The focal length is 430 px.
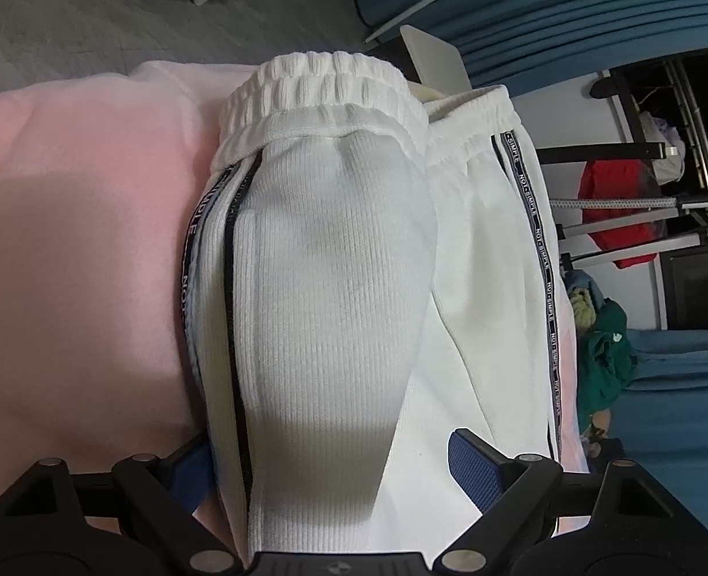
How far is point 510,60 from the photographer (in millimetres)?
1455

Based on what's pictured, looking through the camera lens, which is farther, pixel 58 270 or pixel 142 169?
pixel 142 169

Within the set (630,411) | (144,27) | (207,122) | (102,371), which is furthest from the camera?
(630,411)

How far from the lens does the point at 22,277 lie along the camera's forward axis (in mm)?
110

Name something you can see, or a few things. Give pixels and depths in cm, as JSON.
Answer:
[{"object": "pink sheet", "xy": [36, 253], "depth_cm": 11.5}]

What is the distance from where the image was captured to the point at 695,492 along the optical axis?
1.425m

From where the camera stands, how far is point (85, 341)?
122 mm

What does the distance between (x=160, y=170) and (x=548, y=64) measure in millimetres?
1698

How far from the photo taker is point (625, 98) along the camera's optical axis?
1343 mm

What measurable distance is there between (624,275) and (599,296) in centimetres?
22.7

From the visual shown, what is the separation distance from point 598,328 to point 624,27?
1161 mm

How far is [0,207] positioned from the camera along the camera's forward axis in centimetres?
10.8

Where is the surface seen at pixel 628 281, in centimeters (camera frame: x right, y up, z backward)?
(114.3, 5.6, -153.5)

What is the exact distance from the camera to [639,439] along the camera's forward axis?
5.176ft

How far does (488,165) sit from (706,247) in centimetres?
173.8

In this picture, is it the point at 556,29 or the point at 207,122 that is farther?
the point at 556,29

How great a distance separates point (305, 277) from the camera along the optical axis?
0.407 ft

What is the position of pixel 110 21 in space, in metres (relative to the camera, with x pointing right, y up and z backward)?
(-0.559, 0.651, -0.750)
